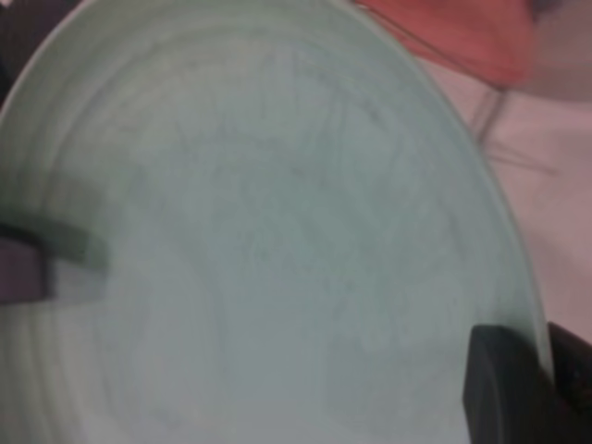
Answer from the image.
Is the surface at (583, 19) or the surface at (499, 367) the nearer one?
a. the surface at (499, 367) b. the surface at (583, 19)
a
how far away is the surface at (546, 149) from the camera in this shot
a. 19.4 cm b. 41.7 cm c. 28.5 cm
c
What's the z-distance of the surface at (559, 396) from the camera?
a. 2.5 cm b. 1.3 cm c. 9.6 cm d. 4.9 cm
c
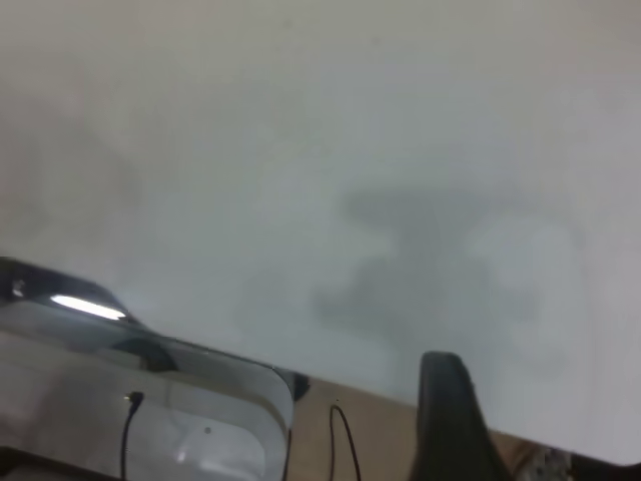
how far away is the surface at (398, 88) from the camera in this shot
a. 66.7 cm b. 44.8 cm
b
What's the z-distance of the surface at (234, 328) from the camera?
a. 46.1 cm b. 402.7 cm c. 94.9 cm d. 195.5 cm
a
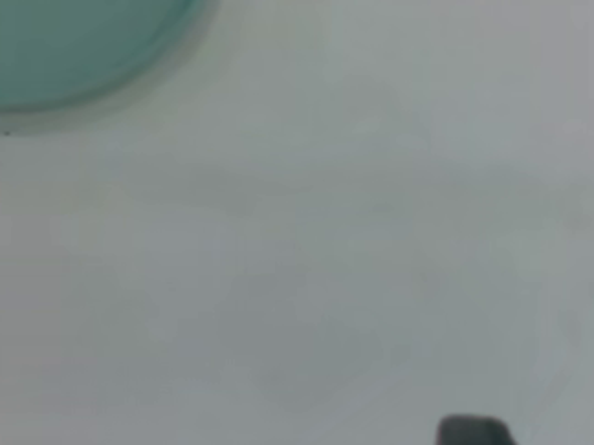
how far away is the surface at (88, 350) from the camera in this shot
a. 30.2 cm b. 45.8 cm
b
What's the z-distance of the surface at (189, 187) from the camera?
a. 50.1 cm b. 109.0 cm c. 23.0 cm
a
